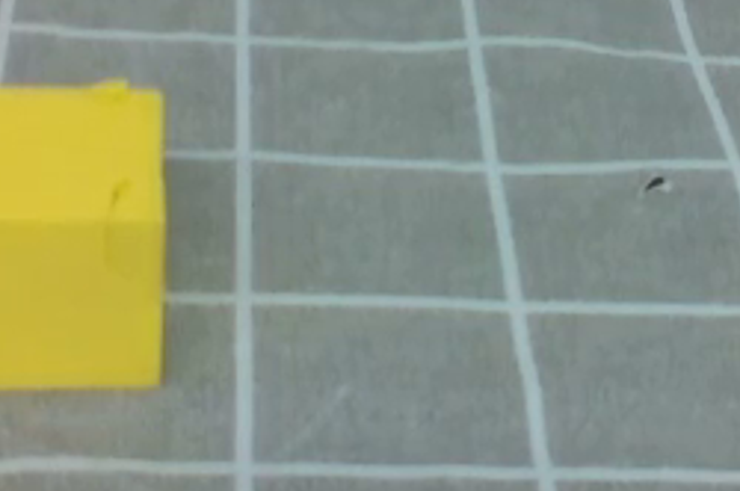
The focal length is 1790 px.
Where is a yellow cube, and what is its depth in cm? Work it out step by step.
Location: (48, 173)
Endpoints: (45, 90), (45, 388)
Size in the image = 388 - 90 = 298 px
Physical size: about 4.7 cm
Distance = focal length * physical size / size in the image = 1790 * 4.7 / 298 = 28.2 cm
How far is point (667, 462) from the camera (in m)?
0.286
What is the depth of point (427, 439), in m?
0.284
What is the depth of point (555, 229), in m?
0.327
